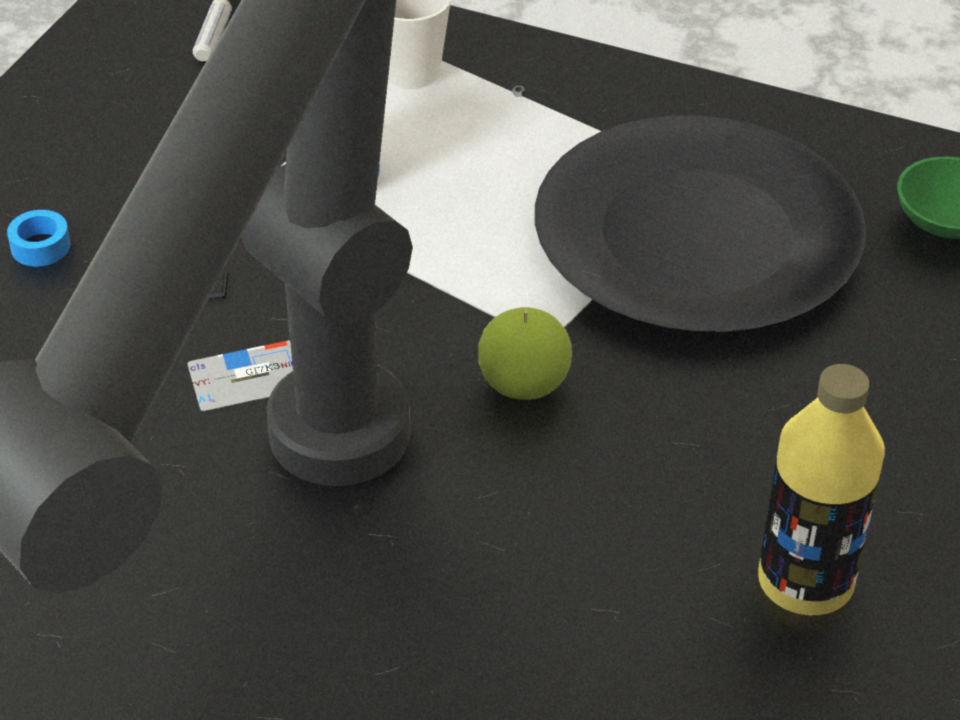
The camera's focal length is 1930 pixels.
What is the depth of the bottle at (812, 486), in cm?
121.1
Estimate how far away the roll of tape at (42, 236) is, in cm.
149.7
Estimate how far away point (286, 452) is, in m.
1.367
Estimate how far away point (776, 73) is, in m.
3.131
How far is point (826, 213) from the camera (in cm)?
156.8
